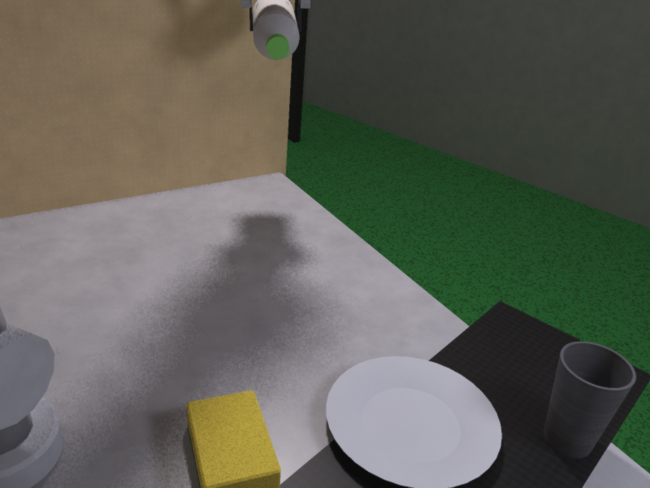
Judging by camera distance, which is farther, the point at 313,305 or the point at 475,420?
the point at 313,305

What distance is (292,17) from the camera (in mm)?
834

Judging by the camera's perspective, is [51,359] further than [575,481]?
No

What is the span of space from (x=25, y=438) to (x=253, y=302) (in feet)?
1.10

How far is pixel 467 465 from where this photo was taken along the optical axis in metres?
0.60

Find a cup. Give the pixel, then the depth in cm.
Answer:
[585,400], 58.5 cm

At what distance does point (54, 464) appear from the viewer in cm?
56.8

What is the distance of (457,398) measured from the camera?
680mm

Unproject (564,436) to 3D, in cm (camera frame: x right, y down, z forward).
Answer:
(24.5, 19.7, 62.1)

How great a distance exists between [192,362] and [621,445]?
65.06 inches

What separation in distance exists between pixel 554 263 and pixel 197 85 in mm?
2216

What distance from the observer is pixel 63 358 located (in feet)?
2.29

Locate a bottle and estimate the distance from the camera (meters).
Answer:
(275, 28), 0.805 meters

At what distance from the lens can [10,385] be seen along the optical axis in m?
0.50

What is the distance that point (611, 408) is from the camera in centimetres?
58.7

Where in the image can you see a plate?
[413, 422]

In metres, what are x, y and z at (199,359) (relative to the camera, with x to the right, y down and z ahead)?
(-0.148, 0.136, 0.717)

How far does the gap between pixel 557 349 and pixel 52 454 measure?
0.60 metres

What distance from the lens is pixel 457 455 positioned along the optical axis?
2.009ft

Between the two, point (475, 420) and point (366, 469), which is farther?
point (475, 420)
